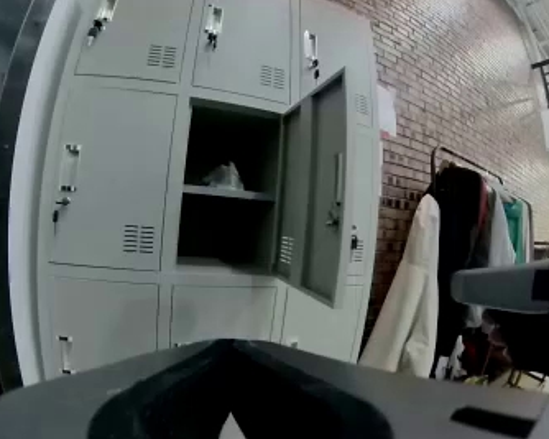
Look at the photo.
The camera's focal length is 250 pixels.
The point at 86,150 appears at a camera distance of 43.5 centimeters.
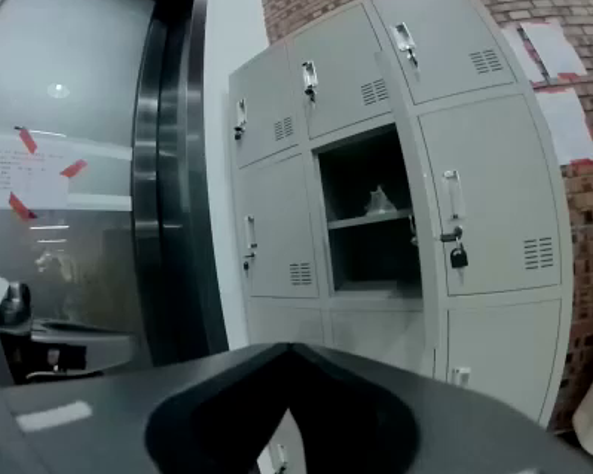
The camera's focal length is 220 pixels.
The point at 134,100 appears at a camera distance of 67.7 centimeters.
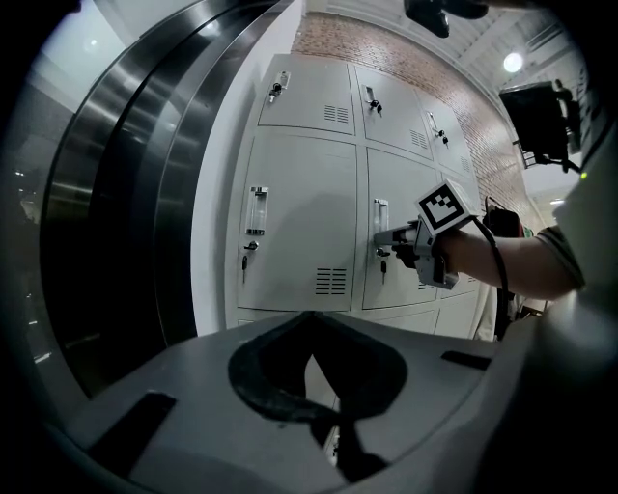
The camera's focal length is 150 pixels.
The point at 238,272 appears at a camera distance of 29.1 centimeters.
